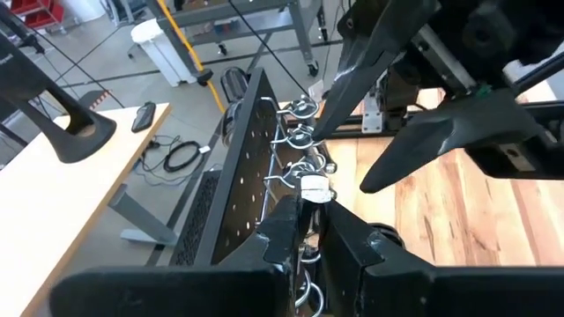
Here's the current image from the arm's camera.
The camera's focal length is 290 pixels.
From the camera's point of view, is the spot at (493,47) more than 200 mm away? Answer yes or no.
no

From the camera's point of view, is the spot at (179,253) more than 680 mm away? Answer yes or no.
yes

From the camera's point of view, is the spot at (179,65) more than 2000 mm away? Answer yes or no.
yes

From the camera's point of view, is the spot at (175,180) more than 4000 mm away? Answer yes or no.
no

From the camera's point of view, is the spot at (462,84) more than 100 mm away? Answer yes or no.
yes

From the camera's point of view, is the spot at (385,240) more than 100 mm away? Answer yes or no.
no

